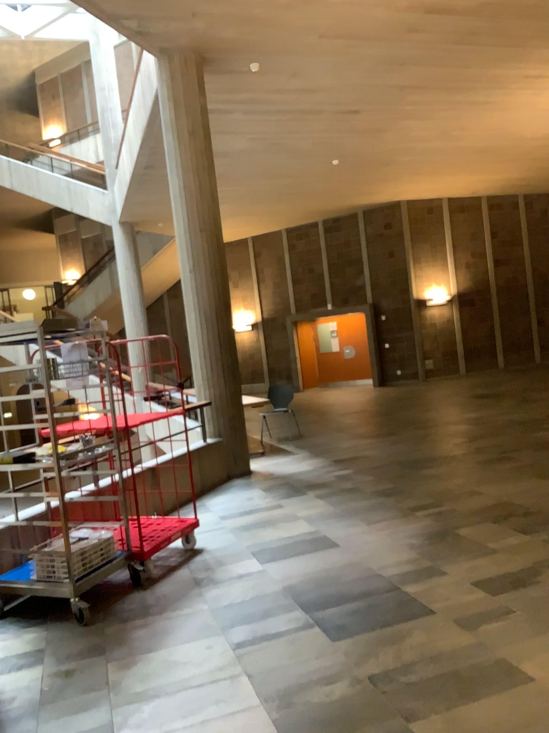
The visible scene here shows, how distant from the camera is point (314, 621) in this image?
3.20 meters

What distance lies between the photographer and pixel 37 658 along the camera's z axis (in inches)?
125

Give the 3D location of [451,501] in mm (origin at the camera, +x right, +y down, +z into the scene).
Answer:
(1415, 1096, 4930)

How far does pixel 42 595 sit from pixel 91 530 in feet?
1.92

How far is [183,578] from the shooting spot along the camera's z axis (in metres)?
4.03

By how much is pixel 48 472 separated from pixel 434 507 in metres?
2.91

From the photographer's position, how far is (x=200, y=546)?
4621 mm

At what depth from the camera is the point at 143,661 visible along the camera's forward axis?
3000 millimetres

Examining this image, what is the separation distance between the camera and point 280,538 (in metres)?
4.61

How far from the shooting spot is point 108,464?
14.1ft

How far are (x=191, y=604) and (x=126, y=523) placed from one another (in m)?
0.99

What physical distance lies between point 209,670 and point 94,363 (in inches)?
83.7

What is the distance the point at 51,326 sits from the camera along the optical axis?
13.6ft

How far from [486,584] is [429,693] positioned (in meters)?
1.08

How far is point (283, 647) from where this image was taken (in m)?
2.96

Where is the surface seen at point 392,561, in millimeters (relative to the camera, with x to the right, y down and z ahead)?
(737, 1248, 3898)

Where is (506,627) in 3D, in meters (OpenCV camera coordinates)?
(1.10, 1.25, 2.92)
